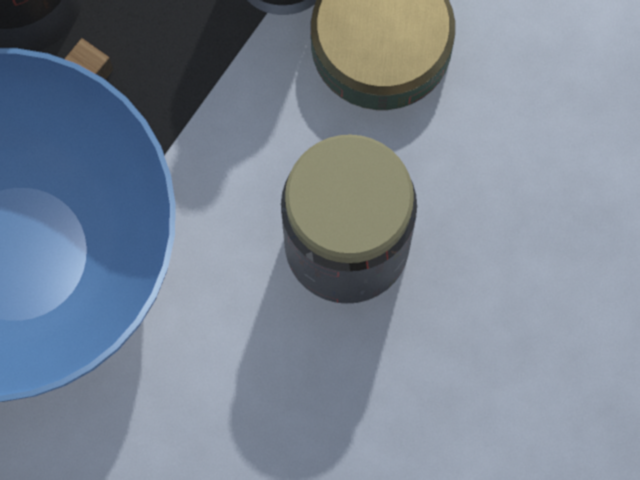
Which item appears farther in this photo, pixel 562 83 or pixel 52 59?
pixel 562 83

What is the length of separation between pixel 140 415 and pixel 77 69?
198 millimetres

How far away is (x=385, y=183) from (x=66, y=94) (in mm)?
200

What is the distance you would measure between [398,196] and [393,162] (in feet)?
0.06

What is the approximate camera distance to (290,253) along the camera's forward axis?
2.904 ft

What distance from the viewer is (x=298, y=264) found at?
2.900 feet

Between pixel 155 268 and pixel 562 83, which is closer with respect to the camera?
pixel 155 268

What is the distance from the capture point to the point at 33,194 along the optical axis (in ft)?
3.09

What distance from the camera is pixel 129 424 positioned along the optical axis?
2.992 feet

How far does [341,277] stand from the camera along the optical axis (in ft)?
2.83

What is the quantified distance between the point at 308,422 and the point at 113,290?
0.440 ft

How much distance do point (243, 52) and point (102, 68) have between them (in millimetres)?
86

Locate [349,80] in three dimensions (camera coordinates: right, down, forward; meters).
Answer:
(0.017, -0.092, 0.928)

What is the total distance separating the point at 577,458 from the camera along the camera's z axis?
2.972 feet

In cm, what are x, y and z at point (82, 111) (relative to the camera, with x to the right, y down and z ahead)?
(-13.5, -7.3, 91.5)

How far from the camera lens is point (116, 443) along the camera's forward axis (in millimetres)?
909

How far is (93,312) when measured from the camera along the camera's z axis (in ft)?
3.00

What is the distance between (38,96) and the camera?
0.92 metres

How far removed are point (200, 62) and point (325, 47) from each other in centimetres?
8.3

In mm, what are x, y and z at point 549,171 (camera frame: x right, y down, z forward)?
(136, -41, 949)
